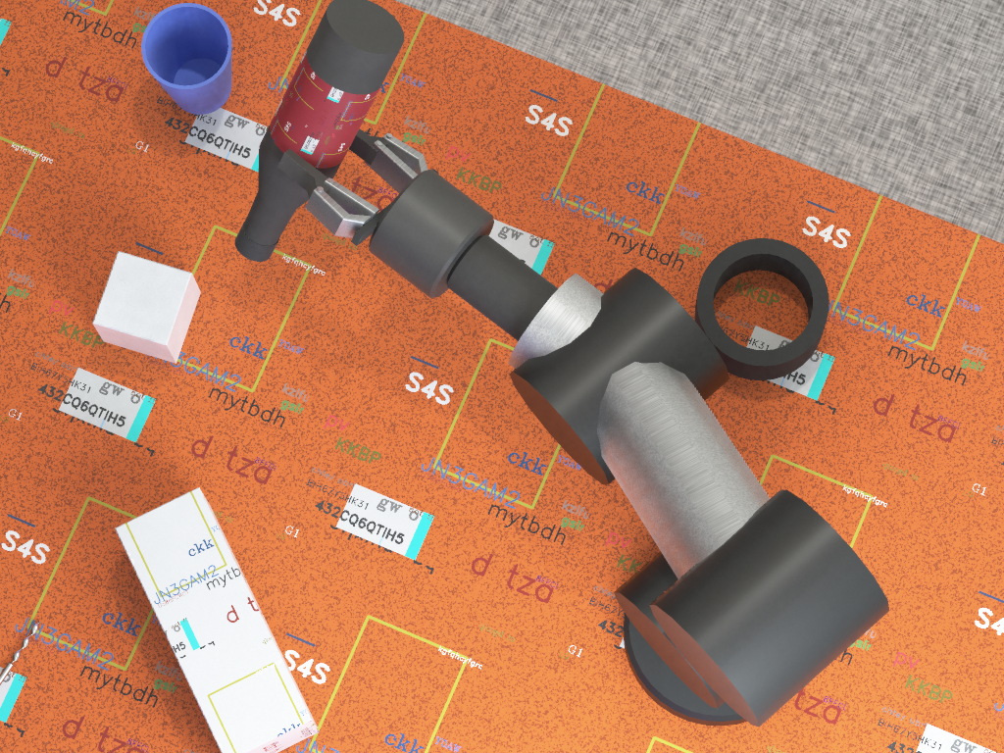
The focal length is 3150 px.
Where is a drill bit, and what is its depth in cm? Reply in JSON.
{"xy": [18, 652], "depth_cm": 239.2}
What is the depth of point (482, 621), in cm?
239.3
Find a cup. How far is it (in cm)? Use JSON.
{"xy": [190, 56], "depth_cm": 249.2}
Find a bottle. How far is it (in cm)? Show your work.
Location: (320, 113)
Opposite edges: (275, 113), (348, 149)
Size in pixels = sqrt((348 - 275)^2 + (149 - 113)^2) = 81 px
Physical size ≈ 5.9 cm
Distance from the camera = focal length * physical size / size in pixels = 3150 * 5.9 / 81 = 229.4 cm
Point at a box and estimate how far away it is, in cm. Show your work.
Location: (216, 627)
Opposite edges: (174, 650), (259, 609)
Size in pixels = sqrt((259 - 174)^2 + (650 - 609)^2) = 94 px
Physical size ≈ 7.0 cm
Distance from the camera = focal length * physical size / size in pixels = 3150 * 7.0 / 94 = 234.6 cm
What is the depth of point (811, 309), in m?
2.41
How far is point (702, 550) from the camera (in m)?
2.11
